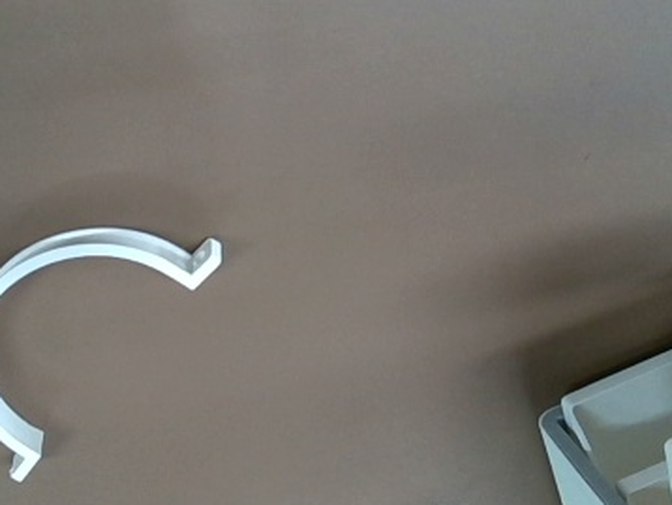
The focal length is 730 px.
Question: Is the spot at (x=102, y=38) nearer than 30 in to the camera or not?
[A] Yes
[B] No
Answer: A

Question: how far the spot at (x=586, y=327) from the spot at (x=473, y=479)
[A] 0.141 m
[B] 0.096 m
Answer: A

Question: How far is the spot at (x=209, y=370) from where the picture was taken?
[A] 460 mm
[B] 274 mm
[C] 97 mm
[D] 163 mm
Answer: A

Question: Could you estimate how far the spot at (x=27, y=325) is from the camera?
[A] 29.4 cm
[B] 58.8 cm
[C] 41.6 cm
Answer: C

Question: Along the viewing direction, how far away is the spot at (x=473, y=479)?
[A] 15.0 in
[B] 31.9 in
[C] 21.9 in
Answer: C

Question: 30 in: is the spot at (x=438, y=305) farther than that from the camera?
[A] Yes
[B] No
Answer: B

